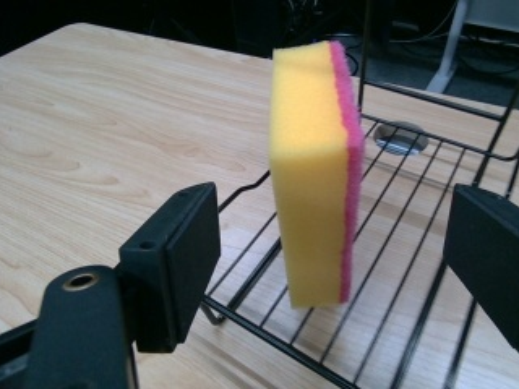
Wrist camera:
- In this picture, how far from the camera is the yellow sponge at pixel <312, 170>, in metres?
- 0.110 m
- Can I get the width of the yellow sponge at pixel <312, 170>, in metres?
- 0.028 m
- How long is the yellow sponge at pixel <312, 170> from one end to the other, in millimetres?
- 121 mm
